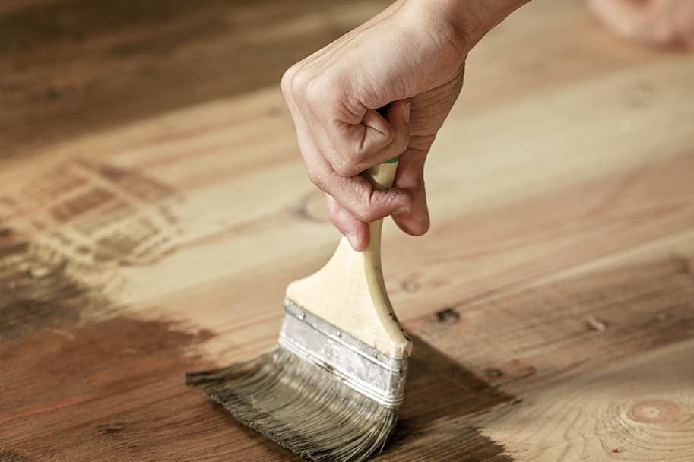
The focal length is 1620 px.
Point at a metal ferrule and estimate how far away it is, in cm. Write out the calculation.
Pixel: (343, 356)
Edges: (285, 319), (402, 391)
Size in pixels = sqrt((402 - 285)**2 + (391 - 319)**2) = 137 px
Physical size ~ 7.1 cm
Depth = focal length * physical size / size in pixels = 1620 * 7.1 / 137 = 84.0 cm
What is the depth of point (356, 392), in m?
0.832
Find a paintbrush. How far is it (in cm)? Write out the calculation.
Pixel: (326, 361)
Edges: (289, 449), (396, 158)
Size in pixels = sqrt((396 - 289)**2 + (449 - 158)**2) = 310 px
Physical size ~ 16.0 cm
Depth = focal length * physical size / size in pixels = 1620 * 16.0 / 310 = 83.6 cm
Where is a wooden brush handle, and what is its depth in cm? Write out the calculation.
Pixel: (357, 287)
Edges: (356, 337), (367, 169)
Size in pixels = sqrt((367 - 356)**2 + (337 - 169)**2) = 168 px
Physical size ~ 8.7 cm
Depth = focal length * physical size / size in pixels = 1620 * 8.7 / 168 = 83.9 cm
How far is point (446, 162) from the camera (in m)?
1.107
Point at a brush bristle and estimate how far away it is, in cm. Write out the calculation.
Pixel: (301, 408)
Edges: (187, 373), (385, 441)
Size in pixels = sqrt((385 - 187)**2 + (441 - 373)**2) = 209 px
Physical size ~ 10.8 cm
Depth = focal length * physical size / size in pixels = 1620 * 10.8 / 209 = 83.7 cm
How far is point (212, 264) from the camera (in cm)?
99.0
